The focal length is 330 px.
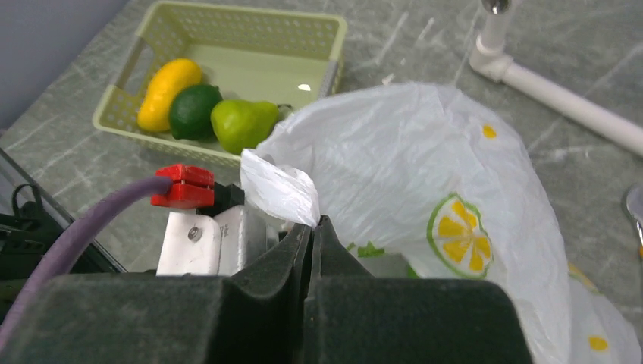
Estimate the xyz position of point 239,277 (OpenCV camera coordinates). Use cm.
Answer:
(-2.1, 2.3, 7.9)

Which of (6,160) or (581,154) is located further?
(6,160)

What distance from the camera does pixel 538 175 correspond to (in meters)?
0.390

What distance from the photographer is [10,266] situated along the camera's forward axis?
14.50 inches

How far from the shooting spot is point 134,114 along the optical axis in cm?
47.1

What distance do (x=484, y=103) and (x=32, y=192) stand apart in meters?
0.672

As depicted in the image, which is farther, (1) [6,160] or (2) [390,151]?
(1) [6,160]

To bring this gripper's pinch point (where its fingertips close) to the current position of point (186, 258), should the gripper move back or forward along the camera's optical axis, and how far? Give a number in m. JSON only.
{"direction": "back", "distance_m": 0.019}

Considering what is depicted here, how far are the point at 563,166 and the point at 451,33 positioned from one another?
23.4 cm

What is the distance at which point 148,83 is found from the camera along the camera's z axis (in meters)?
0.483

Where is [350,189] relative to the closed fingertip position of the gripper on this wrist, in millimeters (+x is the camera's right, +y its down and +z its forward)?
(21, -13, 72)

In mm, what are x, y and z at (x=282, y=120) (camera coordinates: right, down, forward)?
(-64, -85, 465)

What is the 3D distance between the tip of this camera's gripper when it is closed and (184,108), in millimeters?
354

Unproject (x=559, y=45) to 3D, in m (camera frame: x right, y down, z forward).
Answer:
(0.312, -0.182, 0.436)

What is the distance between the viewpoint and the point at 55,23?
562mm

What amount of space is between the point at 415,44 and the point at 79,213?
1.804ft

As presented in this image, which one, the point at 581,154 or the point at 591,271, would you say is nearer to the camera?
the point at 591,271

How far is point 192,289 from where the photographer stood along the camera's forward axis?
0.108ft

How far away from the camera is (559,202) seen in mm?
377

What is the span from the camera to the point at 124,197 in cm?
11.2

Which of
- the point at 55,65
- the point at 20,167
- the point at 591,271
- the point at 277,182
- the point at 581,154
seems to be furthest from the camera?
the point at 55,65

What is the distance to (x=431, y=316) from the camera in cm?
3.1

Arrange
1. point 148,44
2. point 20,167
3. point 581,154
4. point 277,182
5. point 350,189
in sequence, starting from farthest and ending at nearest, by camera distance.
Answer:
point 20,167 → point 148,44 → point 581,154 → point 350,189 → point 277,182

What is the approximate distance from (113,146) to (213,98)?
200 millimetres

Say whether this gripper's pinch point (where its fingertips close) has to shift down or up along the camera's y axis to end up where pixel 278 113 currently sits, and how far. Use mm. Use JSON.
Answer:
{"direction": "up", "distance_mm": 112}

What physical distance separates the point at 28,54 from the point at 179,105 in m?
0.353

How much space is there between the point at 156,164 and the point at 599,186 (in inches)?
22.72
